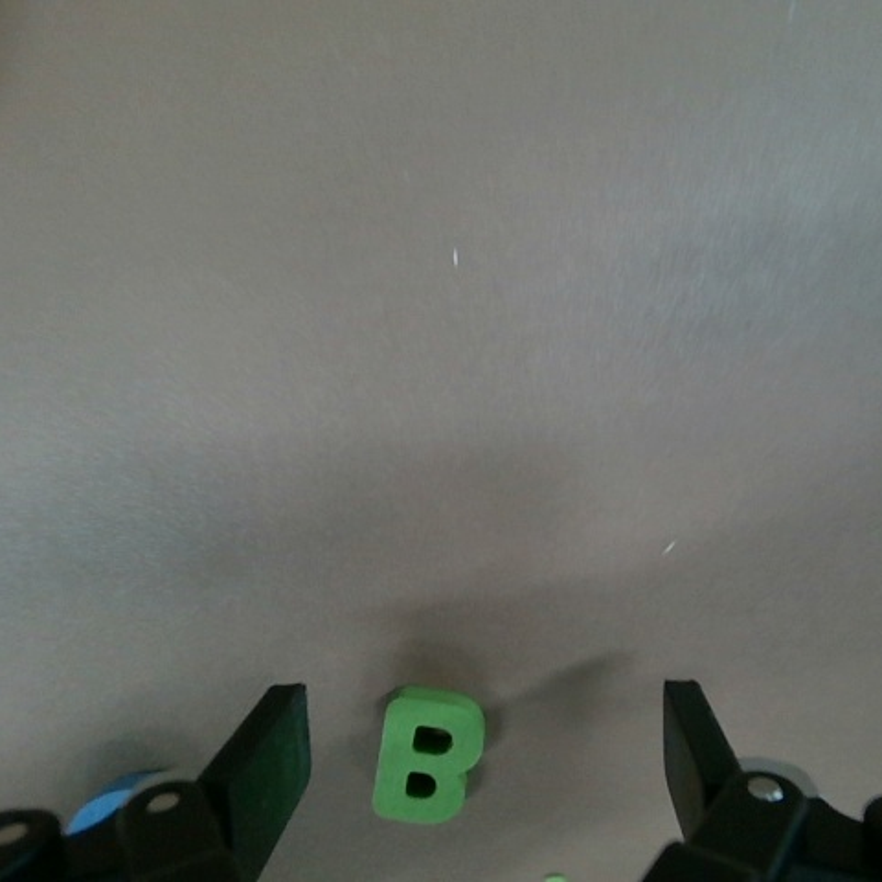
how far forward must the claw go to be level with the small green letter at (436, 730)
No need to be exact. 1 cm
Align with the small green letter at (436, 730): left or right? left
